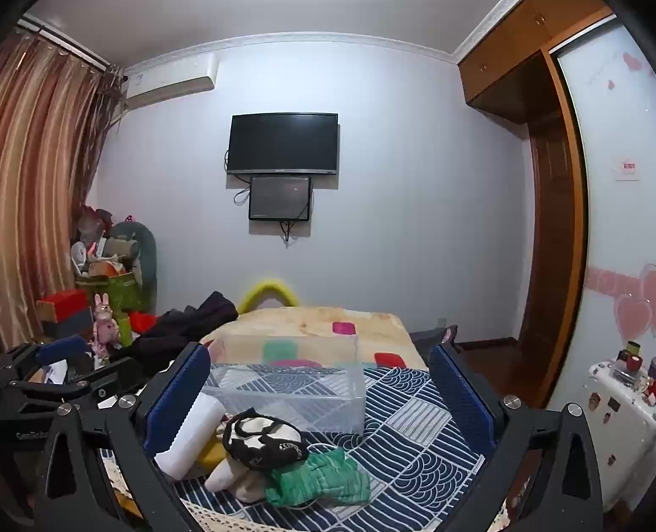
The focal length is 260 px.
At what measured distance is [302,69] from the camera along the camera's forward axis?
1520mm

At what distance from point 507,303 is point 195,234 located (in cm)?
255.8

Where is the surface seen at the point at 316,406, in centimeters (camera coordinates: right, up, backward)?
(-1.3, -17.0, -28.5)

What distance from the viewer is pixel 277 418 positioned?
0.940 feet

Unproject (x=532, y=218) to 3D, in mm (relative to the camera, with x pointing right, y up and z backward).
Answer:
(1763, 424, -1723)

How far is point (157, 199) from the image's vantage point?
62.58 inches

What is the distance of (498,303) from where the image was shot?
73.58 inches

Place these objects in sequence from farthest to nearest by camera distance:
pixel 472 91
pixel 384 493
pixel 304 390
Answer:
pixel 472 91, pixel 304 390, pixel 384 493

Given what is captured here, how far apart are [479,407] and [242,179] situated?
1.784 metres

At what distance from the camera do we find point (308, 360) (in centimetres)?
43.9

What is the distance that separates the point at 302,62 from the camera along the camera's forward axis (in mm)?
1509

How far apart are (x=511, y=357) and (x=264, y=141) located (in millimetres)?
2525

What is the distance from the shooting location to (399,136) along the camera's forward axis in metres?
1.631

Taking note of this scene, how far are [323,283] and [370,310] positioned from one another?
1.257 feet

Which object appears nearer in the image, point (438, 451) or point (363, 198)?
point (438, 451)

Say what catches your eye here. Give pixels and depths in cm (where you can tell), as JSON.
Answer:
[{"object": "smaller screen", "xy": [280, 198], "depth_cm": 158.7}, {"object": "green cloth", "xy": [325, 484], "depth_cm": 18.9}, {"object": "wooden wardrobe", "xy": [554, 205]}, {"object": "dark television", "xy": [283, 143], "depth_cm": 154.2}]

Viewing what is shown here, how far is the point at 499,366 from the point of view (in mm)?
1613

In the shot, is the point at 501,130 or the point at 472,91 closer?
the point at 472,91
